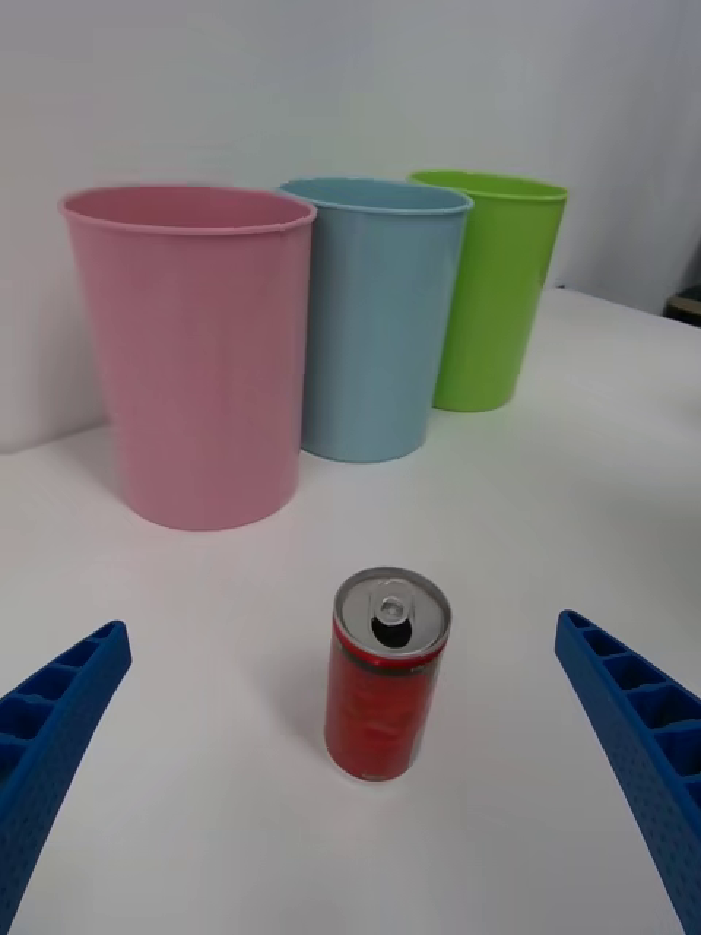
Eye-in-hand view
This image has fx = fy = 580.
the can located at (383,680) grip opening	4.8 centimetres
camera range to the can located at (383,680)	24.2 centimetres
